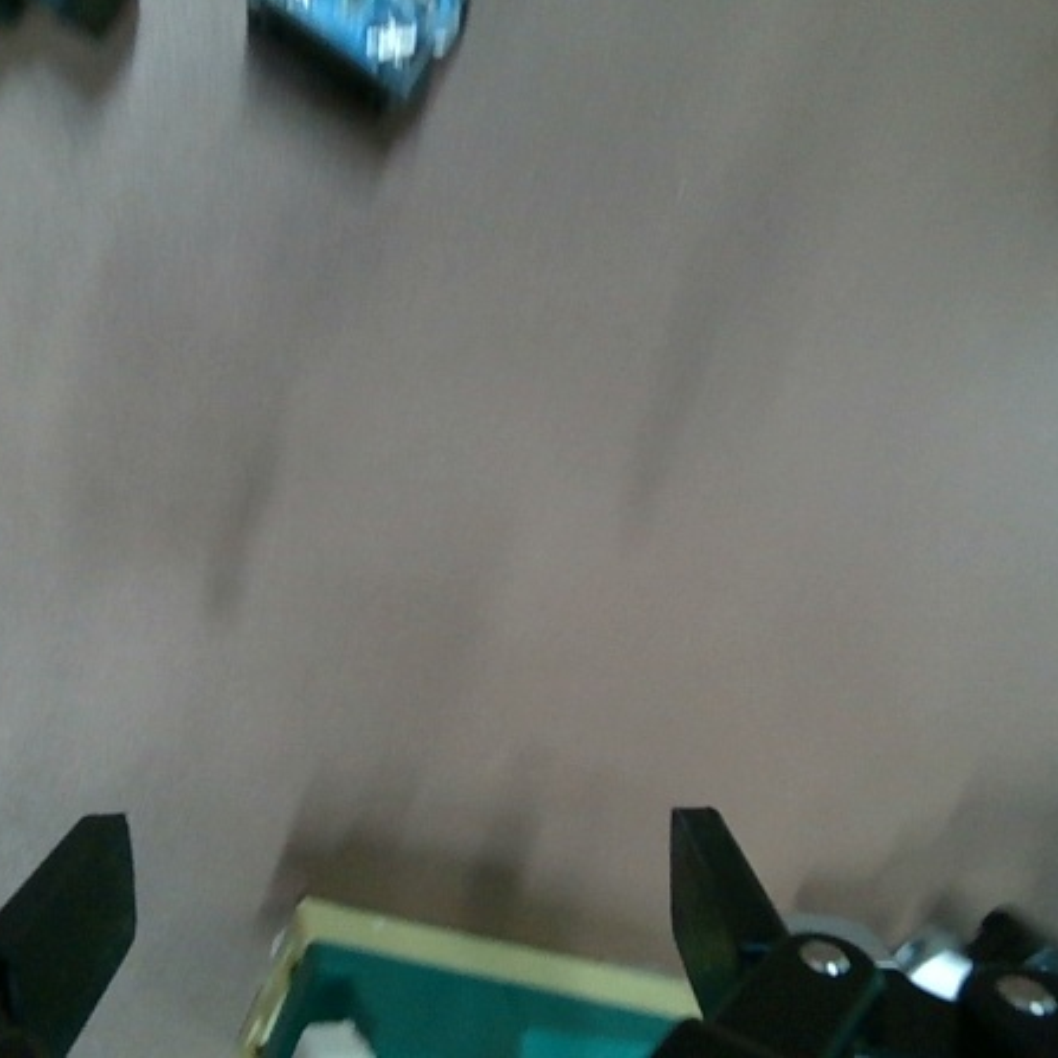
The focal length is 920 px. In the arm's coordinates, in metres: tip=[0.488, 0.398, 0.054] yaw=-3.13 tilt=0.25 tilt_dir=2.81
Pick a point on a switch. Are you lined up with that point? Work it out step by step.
Switch: pixel (481, 1000)
Where the gripper would land: (358, 700)
Gap right in the image ≈ 0.024 m
Gap up in the image ≈ -0.071 m
Image right, in the arm's axes = (cos(yaw), sin(yaw)) = (cos(-3.13), sin(-3.13)) = (-1.000, -0.012)
Image up, in the arm's axes = (-sin(yaw), cos(yaw)) = (0.012, -1.000)
Move = gap right · image right + gap up · image up = 0.024 · (-1.000, -0.012) + (-0.071) · (0.012, -1.000) = (-0.025, 0.071) m
New position = tip + move = (0.488, 0.398) + (-0.025, 0.071) = (0.463, 0.469) m
Length of the move = √((-0.025)² + 0.071²) = 0.075 m
Lined up (within 0.02 m)? 0.075 ≥ 0.02, so no
